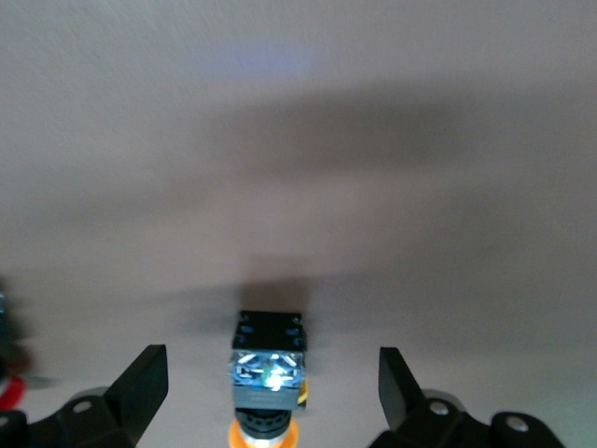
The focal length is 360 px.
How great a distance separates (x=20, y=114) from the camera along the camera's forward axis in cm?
14.3

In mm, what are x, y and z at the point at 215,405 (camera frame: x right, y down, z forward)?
(-51, 108, 215)

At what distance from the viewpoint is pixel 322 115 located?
0.476 feet

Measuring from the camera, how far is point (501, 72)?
139mm

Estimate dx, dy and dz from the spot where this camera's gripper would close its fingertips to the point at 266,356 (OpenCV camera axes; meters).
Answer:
(-0.005, -0.002, -0.004)

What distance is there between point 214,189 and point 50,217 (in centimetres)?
7.6

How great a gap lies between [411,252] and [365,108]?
0.071 m

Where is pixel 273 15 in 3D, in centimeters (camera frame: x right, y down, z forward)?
(-1.0, -7.6, 13.0)

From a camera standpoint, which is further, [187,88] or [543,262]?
[543,262]

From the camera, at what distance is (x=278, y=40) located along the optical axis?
133mm

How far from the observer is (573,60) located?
0.452 ft

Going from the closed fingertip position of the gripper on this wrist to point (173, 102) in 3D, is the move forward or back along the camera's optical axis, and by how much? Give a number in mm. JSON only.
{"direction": "back", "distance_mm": 22}

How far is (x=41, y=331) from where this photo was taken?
190 mm

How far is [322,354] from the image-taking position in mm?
199

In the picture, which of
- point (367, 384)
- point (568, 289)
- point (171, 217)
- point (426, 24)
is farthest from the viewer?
point (367, 384)

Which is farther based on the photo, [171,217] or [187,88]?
[171,217]

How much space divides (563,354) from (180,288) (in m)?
0.214

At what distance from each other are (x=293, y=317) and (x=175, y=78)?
0.122 m

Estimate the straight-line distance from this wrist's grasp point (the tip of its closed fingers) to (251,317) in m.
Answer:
0.026

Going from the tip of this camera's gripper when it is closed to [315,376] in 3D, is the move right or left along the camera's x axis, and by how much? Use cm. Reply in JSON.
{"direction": "right", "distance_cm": 1.9}

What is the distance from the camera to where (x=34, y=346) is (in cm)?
19.4

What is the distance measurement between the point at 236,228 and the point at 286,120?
5.3 centimetres

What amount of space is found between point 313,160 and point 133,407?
11.3 cm

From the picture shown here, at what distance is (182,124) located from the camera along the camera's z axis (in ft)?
0.478

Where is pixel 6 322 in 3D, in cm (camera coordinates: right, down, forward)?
(-15.4, 5.1, 18.7)

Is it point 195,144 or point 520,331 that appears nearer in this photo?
point 195,144

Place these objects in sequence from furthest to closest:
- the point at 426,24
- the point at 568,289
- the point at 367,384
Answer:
1. the point at 367,384
2. the point at 568,289
3. the point at 426,24
